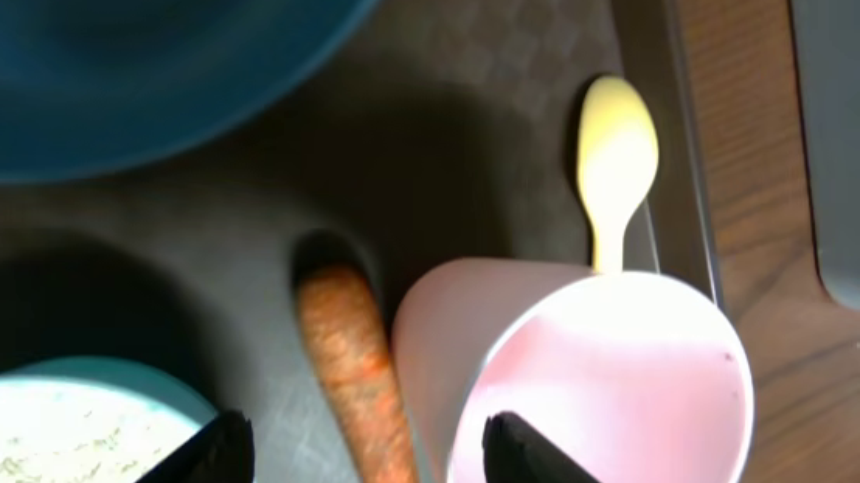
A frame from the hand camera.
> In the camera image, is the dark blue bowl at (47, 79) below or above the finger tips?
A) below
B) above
B
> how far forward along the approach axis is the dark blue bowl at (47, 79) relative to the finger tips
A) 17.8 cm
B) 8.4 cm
B
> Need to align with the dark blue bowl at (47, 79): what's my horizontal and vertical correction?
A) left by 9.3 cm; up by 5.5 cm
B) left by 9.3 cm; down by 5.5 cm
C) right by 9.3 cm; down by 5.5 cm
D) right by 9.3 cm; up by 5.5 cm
A
